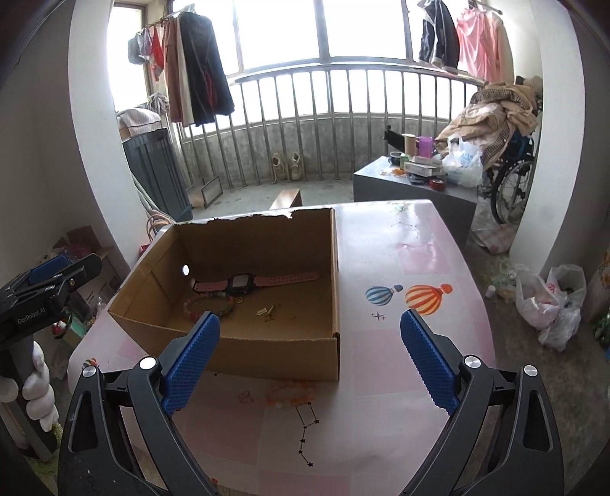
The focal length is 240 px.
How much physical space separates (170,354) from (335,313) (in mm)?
144

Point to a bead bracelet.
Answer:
(208, 307)

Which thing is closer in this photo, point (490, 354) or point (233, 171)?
point (490, 354)

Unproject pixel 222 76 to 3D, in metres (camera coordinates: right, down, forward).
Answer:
(-0.662, -1.296, 1.288)

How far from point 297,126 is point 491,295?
5.931 feet

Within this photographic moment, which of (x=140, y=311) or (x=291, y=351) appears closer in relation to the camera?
(x=291, y=351)

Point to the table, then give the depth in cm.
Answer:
[400,363], 25.2 cm

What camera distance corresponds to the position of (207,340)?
0.298 feet

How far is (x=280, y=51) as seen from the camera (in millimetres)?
1447

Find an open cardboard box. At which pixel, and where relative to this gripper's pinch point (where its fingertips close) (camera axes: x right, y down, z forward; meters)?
[267, 353], offset (-0.042, 0.057, 0.069)

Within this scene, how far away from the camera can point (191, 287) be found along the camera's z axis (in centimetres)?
39.7

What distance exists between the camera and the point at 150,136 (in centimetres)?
107.2

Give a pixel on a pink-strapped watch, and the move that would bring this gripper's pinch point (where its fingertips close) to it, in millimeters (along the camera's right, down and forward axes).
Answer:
[248, 283], offset (-105, 16, 242)

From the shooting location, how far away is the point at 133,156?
965mm

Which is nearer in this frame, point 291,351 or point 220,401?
point 291,351

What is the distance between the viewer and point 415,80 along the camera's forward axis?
1.373m

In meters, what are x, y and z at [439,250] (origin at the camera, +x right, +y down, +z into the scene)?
(0.249, -0.003, 0.409)

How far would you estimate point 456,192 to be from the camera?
0.756 m

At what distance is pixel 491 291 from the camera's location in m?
0.808

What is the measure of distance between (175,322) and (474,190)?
1066mm

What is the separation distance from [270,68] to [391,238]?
76.57 inches
